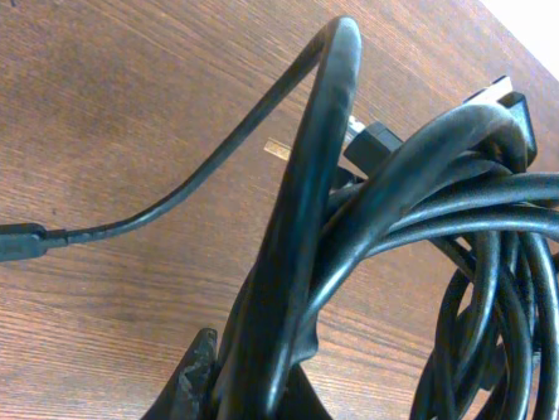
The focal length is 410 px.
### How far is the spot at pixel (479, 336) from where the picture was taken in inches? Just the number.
5.1

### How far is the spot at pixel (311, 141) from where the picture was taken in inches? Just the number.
2.8

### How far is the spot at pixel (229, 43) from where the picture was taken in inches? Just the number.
11.3

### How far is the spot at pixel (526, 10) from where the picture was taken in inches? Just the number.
19.4

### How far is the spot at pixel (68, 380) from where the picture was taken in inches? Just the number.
8.5

